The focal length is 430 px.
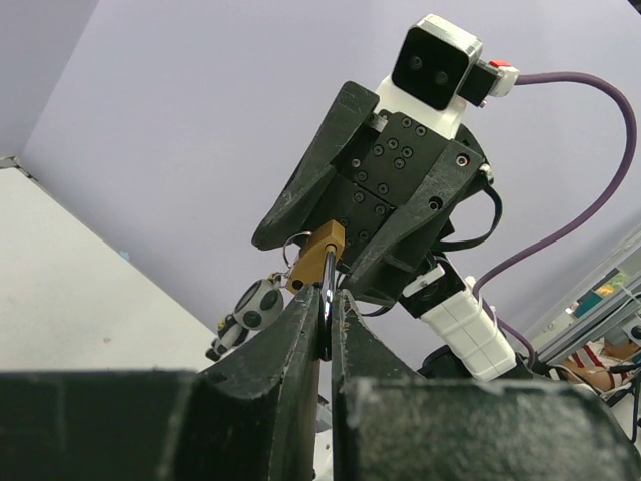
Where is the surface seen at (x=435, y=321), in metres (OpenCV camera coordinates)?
(0.113, 0.079, 0.420)

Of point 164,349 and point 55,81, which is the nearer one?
point 164,349

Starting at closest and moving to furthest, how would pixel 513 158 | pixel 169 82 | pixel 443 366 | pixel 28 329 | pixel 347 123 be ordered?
pixel 347 123 → pixel 443 366 → pixel 28 329 → pixel 513 158 → pixel 169 82

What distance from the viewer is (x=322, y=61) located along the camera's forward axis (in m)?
0.75

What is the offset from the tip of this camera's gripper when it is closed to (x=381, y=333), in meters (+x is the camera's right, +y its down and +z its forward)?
(0.121, 0.168, 0.718)

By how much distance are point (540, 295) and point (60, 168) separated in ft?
3.29

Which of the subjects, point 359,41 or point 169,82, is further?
point 169,82

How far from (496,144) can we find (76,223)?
812 millimetres

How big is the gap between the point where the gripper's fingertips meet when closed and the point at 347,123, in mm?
126

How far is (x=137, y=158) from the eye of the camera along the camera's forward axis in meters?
0.87

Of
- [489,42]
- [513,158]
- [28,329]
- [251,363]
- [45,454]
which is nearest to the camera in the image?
[45,454]

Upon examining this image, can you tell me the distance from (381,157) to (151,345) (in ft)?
2.15

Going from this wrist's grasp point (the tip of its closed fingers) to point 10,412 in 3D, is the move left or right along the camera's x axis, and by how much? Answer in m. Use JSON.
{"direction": "left", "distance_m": 0.026}

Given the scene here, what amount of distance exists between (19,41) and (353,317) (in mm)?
856

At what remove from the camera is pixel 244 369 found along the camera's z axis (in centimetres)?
7.8

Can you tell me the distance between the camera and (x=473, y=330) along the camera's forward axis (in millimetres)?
443

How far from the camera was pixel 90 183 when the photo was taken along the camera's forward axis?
90.9cm

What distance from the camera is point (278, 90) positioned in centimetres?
78.2

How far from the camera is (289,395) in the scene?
0.236ft

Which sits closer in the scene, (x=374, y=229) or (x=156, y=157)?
(x=374, y=229)

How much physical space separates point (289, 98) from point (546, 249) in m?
0.55

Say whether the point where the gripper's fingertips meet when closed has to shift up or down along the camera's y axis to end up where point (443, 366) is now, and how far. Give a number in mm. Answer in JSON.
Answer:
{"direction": "down", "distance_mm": 143}

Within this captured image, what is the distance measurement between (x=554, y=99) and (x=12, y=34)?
88.7 centimetres

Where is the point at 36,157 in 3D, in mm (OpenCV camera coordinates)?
(-585, -171, 919)

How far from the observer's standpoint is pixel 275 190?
0.84 metres

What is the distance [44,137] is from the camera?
90.2cm

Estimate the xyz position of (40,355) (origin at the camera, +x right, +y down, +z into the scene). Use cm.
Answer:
(-39.9, 16.4, 63.3)
